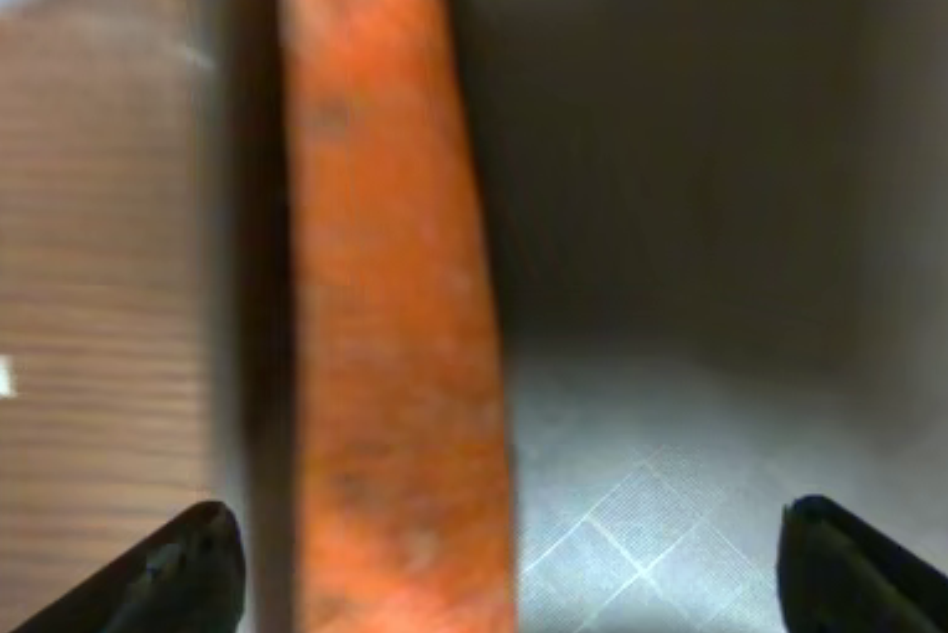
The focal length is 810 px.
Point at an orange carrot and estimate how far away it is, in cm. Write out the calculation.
Position in the image: (408, 539)
Edge pixels: (295, 257), (481, 252)
Span in the image = sqrt((481 - 295)^2 + (257 - 252)^2) = 186 px
Real span ≈ 2.4 cm
Depth = focal length * real span / span in the image = 810 * 2.4 / 186 = 10.5 cm
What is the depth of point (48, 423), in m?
0.134
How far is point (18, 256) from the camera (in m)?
0.132
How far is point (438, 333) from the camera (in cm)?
10.3
